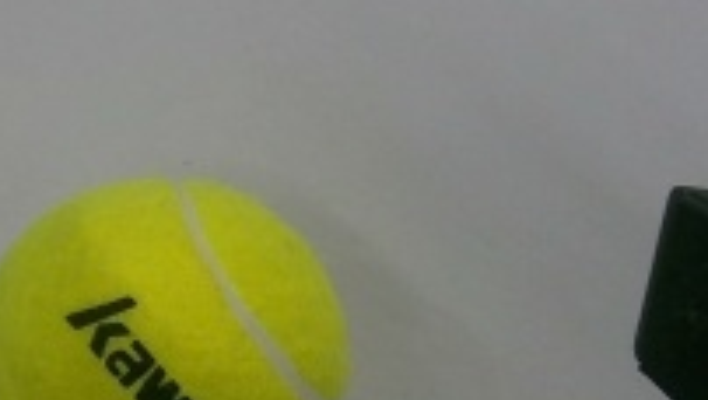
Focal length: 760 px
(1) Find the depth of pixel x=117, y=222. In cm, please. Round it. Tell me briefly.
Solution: Estimated at 11 cm.
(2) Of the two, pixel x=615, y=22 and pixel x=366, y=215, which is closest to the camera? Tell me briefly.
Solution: Pixel x=366, y=215, by the look of it.
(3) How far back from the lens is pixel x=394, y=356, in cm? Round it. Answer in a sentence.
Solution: It's 17 cm away.
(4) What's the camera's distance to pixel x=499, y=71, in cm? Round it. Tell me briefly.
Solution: Maybe 21 cm.
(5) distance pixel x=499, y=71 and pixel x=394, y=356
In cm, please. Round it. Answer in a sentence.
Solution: The distance is about 8 cm.
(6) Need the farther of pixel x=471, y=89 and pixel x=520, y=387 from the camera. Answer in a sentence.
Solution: I'd go with pixel x=471, y=89.
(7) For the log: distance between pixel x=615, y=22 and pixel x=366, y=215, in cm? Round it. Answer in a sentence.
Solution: I get 9 cm.
